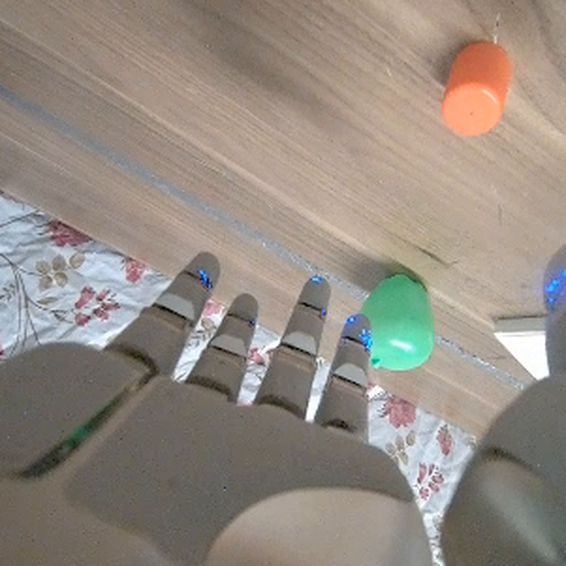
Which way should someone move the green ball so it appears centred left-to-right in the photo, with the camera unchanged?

left

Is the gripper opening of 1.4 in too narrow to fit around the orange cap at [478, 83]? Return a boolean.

false

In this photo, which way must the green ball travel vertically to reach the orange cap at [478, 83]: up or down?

up

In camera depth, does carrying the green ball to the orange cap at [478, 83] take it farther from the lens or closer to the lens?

closer

